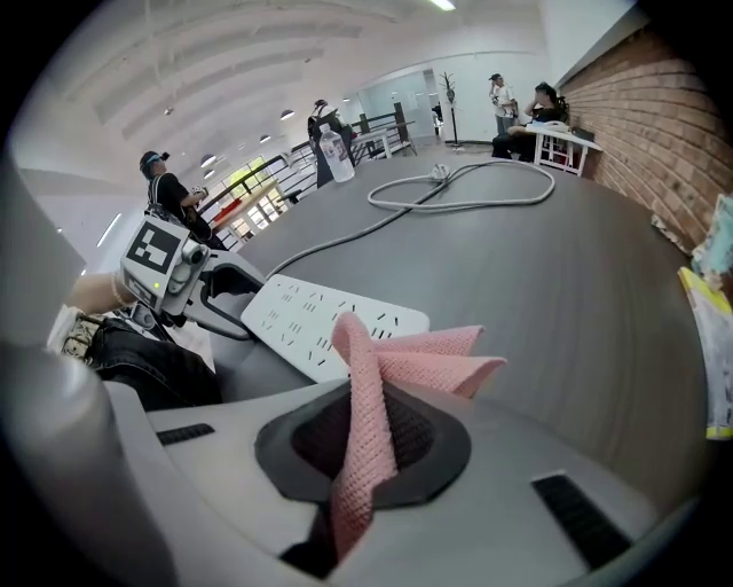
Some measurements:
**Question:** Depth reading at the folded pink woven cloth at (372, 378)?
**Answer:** 0.086 metres.

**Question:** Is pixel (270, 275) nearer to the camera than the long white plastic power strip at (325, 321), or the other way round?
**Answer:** The long white plastic power strip at (325, 321).

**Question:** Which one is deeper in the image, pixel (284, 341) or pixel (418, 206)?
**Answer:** Pixel (418, 206).

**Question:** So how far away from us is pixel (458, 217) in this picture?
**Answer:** 0.237 metres.

